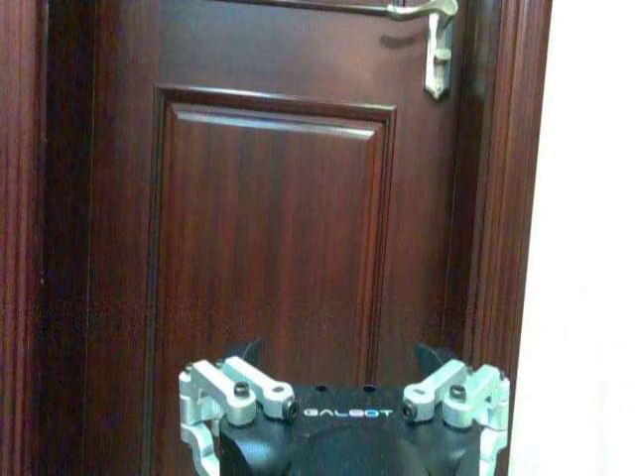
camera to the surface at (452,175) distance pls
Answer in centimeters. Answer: Depth: 57.8 centimetres.
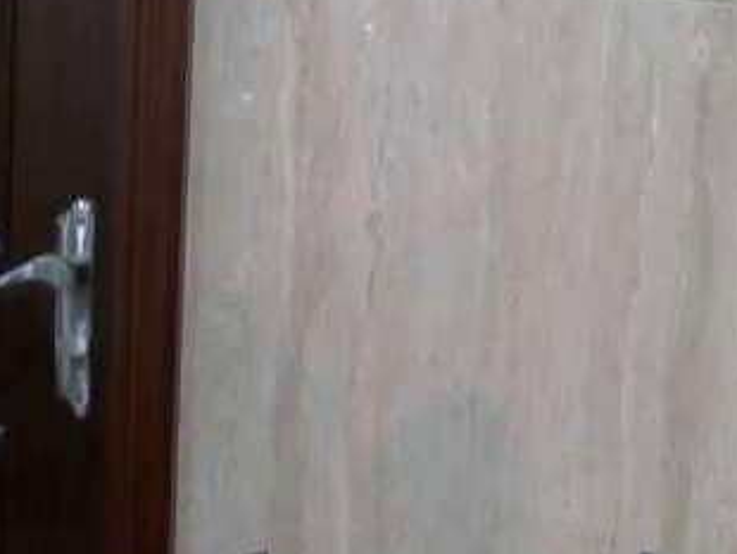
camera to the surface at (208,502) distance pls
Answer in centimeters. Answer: Depth: 65.5 centimetres.
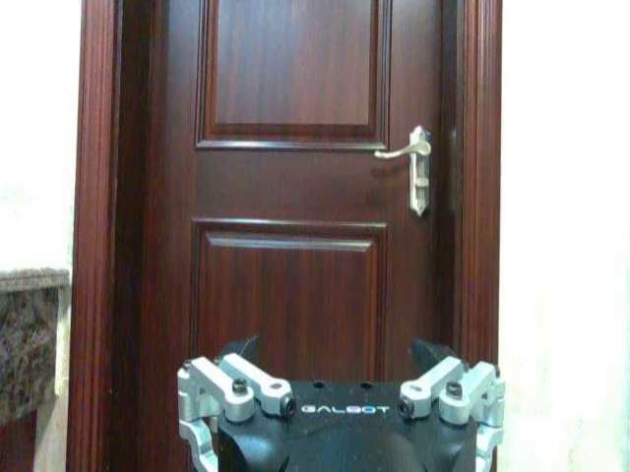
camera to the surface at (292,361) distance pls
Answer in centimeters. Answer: Depth: 72.1 centimetres.
